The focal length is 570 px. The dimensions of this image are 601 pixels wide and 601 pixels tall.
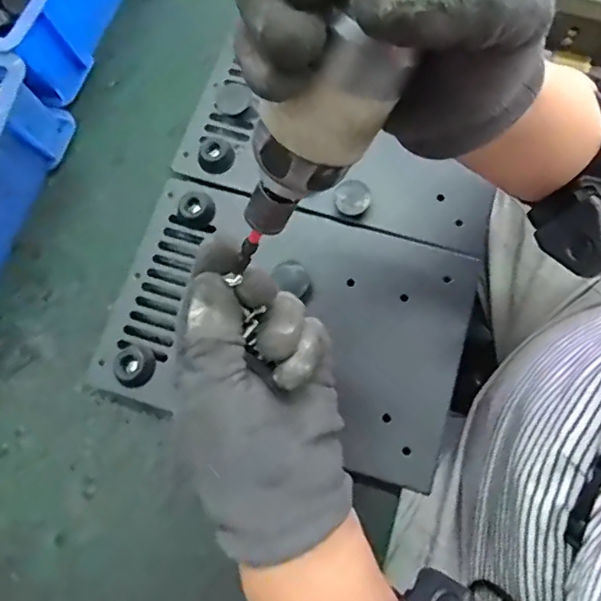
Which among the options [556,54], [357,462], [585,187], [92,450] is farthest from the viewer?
[556,54]

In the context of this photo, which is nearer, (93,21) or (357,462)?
(357,462)

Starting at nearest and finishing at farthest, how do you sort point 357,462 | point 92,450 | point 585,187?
point 585,187 < point 357,462 < point 92,450

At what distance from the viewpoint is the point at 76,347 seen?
40.9 centimetres

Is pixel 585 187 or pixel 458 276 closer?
pixel 585 187

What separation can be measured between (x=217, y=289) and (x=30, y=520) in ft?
0.76

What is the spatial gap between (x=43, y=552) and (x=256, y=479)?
202 millimetres

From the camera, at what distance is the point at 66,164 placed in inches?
17.13

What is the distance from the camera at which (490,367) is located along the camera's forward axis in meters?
0.65

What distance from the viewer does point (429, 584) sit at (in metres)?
0.27

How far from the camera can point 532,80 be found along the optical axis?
0.611ft

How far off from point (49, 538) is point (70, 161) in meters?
0.25

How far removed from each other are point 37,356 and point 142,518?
0.13m

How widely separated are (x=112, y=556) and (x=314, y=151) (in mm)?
310

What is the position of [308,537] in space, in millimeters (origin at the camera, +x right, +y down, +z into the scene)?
(5, 100, 270)

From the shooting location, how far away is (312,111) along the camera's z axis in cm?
17.2

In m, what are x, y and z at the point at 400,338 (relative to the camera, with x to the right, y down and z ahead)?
(0.066, 0.022, 0.372)

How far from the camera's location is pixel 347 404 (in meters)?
0.37

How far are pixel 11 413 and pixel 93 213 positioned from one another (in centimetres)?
14.3

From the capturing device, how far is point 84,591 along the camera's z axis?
15.15 inches

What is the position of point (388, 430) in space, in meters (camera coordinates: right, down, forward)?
(0.056, 0.077, 0.364)

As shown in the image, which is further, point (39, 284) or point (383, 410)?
point (39, 284)

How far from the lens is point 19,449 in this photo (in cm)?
40.7
